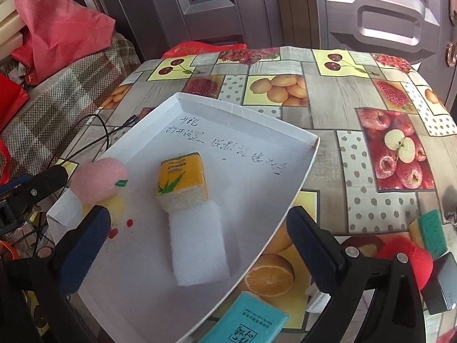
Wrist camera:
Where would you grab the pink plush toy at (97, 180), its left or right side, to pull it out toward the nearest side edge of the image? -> Left
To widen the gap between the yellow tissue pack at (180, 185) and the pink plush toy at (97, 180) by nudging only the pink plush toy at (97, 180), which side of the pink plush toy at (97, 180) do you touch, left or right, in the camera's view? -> Right
